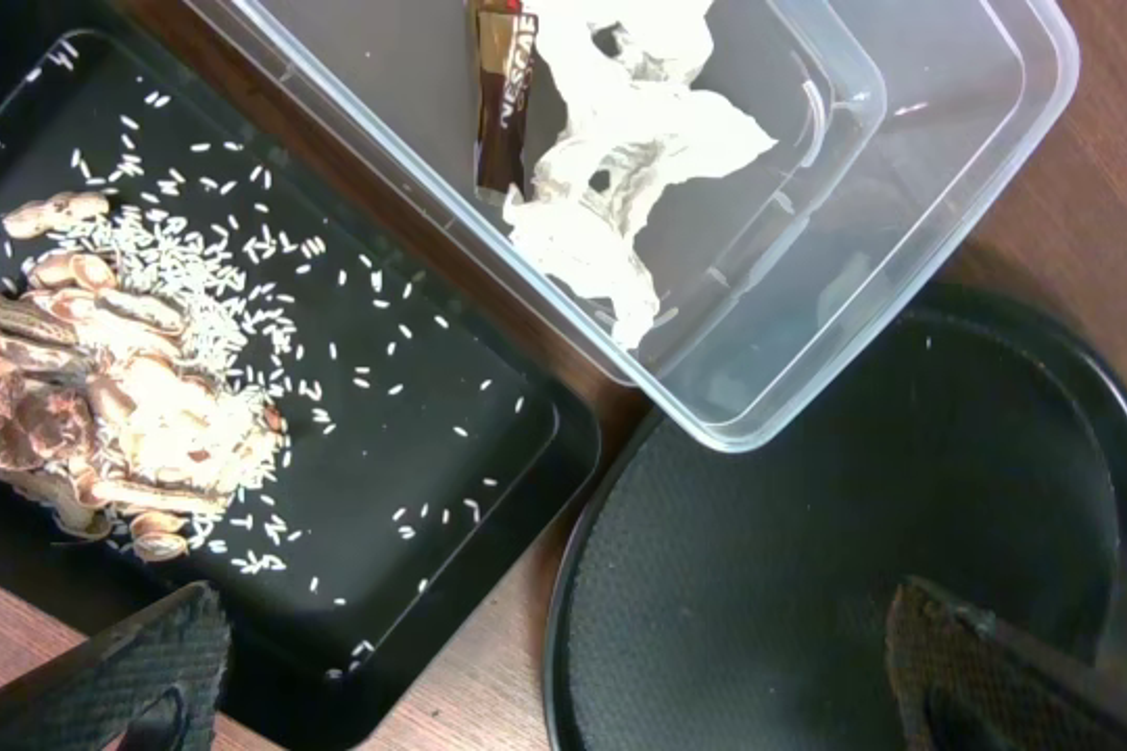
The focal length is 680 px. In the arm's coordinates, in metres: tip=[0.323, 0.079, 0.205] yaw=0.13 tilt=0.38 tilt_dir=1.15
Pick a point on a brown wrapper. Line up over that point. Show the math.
Brown wrapper: at (499, 147)
Where the gripper would land: (464, 389)
Offset right in the picture ≈ 0.012 m
Offset up in the picture ≈ 0.097 m
Picture right, in the arm's axes = (cos(yaw), sin(yaw)) = (cos(0.13), sin(0.13)) = (0.992, 0.130)
Picture up, in the arm's axes = (-sin(yaw), cos(yaw)) = (-0.130, 0.992)
Move = offset right · picture right + offset up · picture up = 0.012 · (0.992, 0.130) + 0.097 · (-0.130, 0.992) = (-0.001, 0.098) m
New position = tip + move = (0.323, 0.079) + (-0.001, 0.098) = (0.322, 0.177) m
Distance to move = √((-0.001)² + 0.098²) = 0.098 m
Lined up already (within 0.02 m)? 0.098 ≥ 0.02, so no
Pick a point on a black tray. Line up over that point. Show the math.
Black tray: at (963, 472)
Where the gripper would land: (464, 389)
Offset right in the picture ≈ 0.269 m
Offset up in the picture ≈ -0.052 m
Picture right, in the arm's axes = (cos(yaw), sin(yaw)) = (cos(0.13), sin(0.13)) = (0.992, 0.130)
Picture up, in the arm's axes = (-sin(yaw), cos(yaw)) = (-0.130, 0.992)
Move = offset right · picture right + offset up · picture up = 0.269 · (0.992, 0.130) + (-0.052) · (-0.130, 0.992) = (0.274, -0.017) m
New position = tip + move = (0.323, 0.079) + (0.274, -0.017) = (0.597, 0.062) m
Distance to move = √(0.274² + (-0.017)²) = 0.275 m
Lined up already (within 0.02 m)? 0.275 ≥ 0.02, so no
